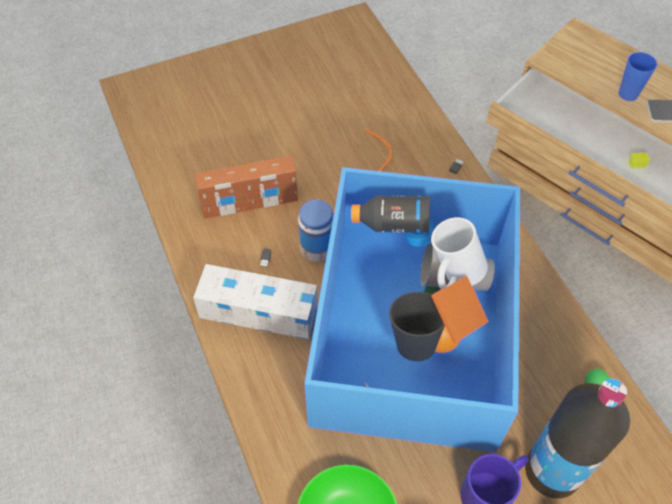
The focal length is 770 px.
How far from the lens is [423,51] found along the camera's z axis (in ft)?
8.740

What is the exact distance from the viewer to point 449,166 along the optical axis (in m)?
1.532

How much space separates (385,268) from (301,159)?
0.303 m

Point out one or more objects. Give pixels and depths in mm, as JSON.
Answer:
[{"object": "jar", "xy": [315, 229], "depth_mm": 1320}, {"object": "tile", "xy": [459, 309], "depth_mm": 1175}]

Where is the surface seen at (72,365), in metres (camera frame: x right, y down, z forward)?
(-0.687, 0.297, 2.010)

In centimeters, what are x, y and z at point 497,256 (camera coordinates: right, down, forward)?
(29.6, 0.8, 141.0)

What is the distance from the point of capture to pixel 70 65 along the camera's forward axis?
2.623 metres

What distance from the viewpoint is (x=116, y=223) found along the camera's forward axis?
226.0cm

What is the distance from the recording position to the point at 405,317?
48.36 inches

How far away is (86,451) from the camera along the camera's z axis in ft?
6.184

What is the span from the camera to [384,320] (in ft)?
4.391

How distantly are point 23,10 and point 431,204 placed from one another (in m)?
2.081

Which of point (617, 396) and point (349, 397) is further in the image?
point (349, 397)

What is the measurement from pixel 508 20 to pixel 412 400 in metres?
2.026

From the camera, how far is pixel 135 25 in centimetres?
273.3

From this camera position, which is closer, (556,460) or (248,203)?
(556,460)

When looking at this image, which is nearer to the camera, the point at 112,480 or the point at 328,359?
the point at 328,359

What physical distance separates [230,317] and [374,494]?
0.380 meters
